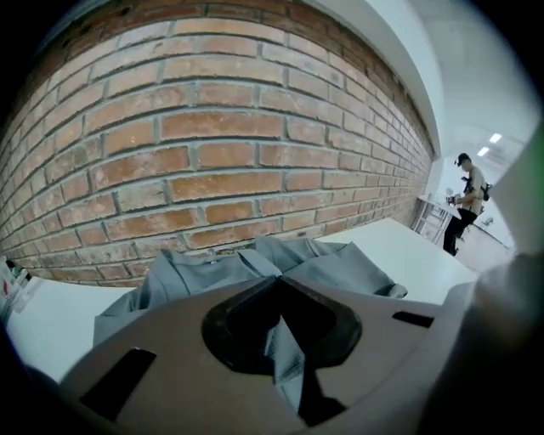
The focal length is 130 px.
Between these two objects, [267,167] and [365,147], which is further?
[365,147]

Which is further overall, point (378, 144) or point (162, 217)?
point (378, 144)

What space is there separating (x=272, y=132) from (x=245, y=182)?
11.8 centimetres

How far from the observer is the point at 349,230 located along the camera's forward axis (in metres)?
0.374

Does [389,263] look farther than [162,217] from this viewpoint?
Yes

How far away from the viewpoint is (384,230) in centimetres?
37.4

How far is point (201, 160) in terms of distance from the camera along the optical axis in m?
0.205

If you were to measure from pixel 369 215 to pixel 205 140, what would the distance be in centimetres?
70.5

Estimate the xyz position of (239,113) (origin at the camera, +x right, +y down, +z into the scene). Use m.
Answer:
(-0.066, -0.190, 0.195)

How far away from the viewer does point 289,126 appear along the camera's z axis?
0.241 m

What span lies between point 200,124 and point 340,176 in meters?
0.382

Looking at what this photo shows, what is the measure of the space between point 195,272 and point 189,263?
3.0cm

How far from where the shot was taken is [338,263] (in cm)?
24.0

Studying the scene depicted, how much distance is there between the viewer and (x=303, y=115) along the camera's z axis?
0.241 meters

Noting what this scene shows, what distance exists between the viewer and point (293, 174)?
29.6cm

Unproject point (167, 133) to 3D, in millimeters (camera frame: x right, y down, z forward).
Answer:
(-185, -143, 160)

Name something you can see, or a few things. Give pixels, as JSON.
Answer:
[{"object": "person", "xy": [465, 200]}]

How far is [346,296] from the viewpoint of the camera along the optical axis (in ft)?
0.204
